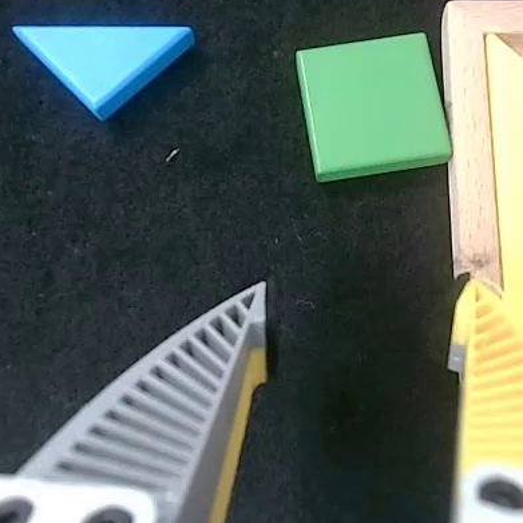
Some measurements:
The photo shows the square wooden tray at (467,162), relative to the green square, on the right.
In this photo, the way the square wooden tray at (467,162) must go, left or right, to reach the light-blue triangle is left.
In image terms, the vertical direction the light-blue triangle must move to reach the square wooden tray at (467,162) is down.
